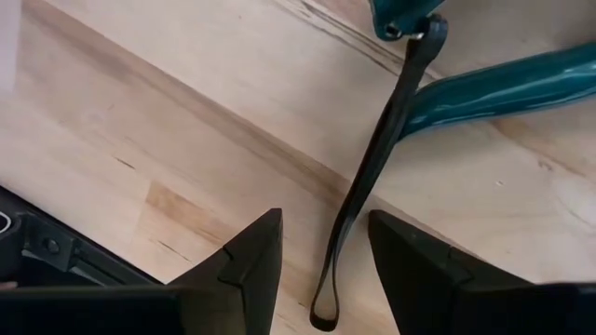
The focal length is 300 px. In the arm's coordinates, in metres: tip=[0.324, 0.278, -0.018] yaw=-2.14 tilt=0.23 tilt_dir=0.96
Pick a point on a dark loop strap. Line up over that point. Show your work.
Dark loop strap: pixel (367, 186)
Spot straight below the gripper: (332, 219)
Offset right in the picture ≈ 0.011 m
Offset up in the picture ≈ 0.018 m
Picture right, in the arm's axes = (cos(yaw), sin(yaw)) = (cos(-2.14), sin(-2.14)) = (-0.539, -0.842)
Picture up, in the arm's axes = (-sin(yaw), cos(yaw)) = (0.842, -0.539)
Move = offset right · picture right + offset up · picture up = 0.011 · (-0.539, -0.842) + 0.018 · (0.842, -0.539) = (0.009, -0.019) m
New position = tip + move = (0.324, 0.278) + (0.009, -0.019) = (0.333, 0.259) m
Length of the move = √(0.009² + (-0.019)²) = 0.021 m
Lined up already (within 0.02 m)? 0.021 ≥ 0.02, so no
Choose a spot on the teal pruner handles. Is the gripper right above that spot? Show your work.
Teal pruner handles: pixel (504, 84)
Spot straight below the gripper: (332, 219)
Offset right in the picture ≈ 0.043 m
Offset up in the picture ≈ 0.049 m
Picture right, in the arm's axes = (cos(yaw), sin(yaw)) = (cos(-2.14), sin(-2.14)) = (-0.539, -0.842)
Picture up, in the arm's axes = (-sin(yaw), cos(yaw)) = (0.842, -0.539)
Move = offset right · picture right + offset up · picture up = 0.043 · (-0.539, -0.842) + 0.049 · (0.842, -0.539) = (0.018, -0.063) m
New position = tip + move = (0.324, 0.278) + (0.018, -0.063) = (0.342, 0.215) m
Length of the move = √(0.018² + (-0.063)²) = 0.066 m
Lined up (within 0.02 m)? 0.066 ≥ 0.02, so no
